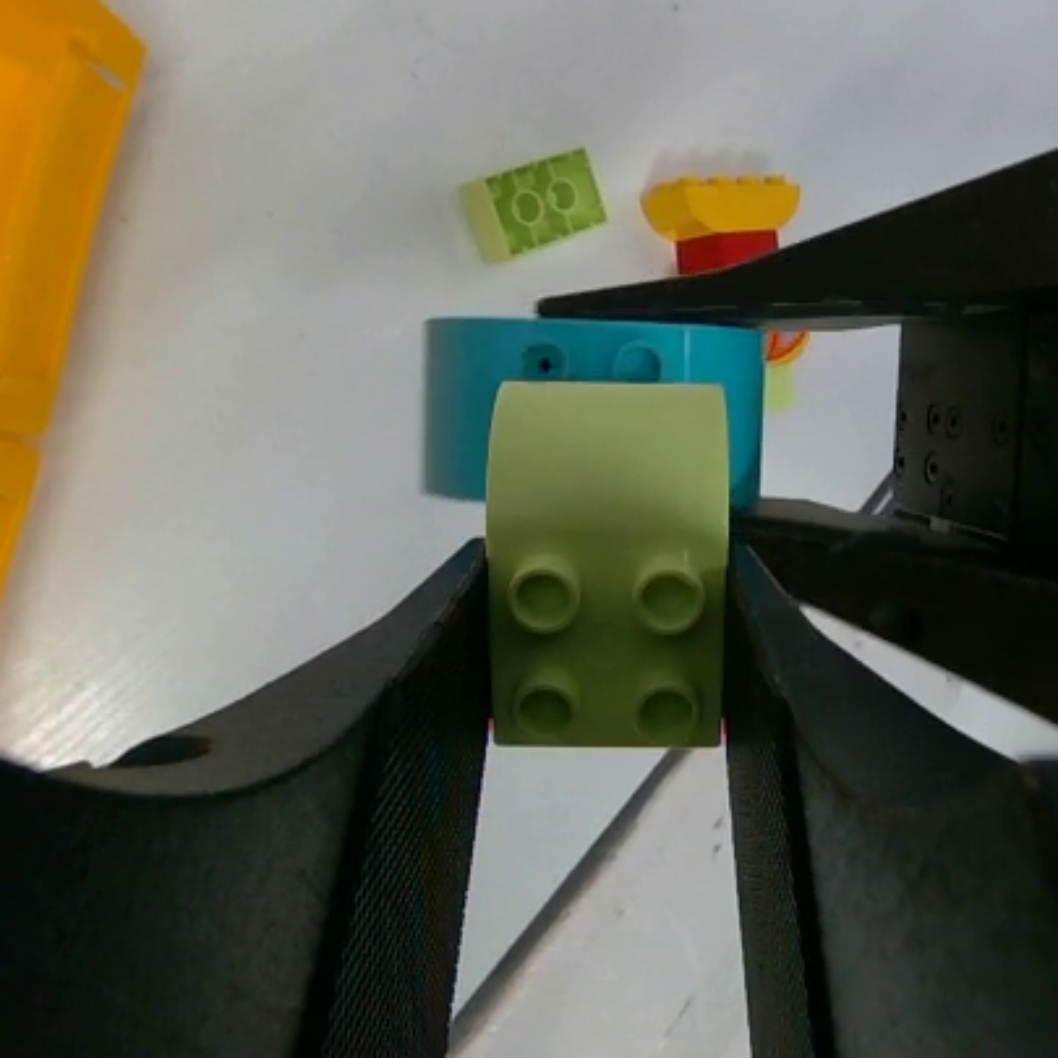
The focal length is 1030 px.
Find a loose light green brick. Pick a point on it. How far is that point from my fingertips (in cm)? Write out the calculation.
Where the fingertips would meet: at (608, 559), depth ≈ 14.9 cm
Loose light green brick: at (536, 205), depth ≈ 38.3 cm
Forward = object depth − fingertip depth = 38.3 − 14.9 = 23.4 cm
Right of the fingertips ≈ -3.6 cm
Down from the fingertips ≈ -10.5 cm
Distance = √(forward² + right² + down²) = √(23.4² + (-3.6)² + (-10.5)²) = 25.9 cm
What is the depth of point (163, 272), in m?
0.327
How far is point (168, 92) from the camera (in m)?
0.325
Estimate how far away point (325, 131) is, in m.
0.354
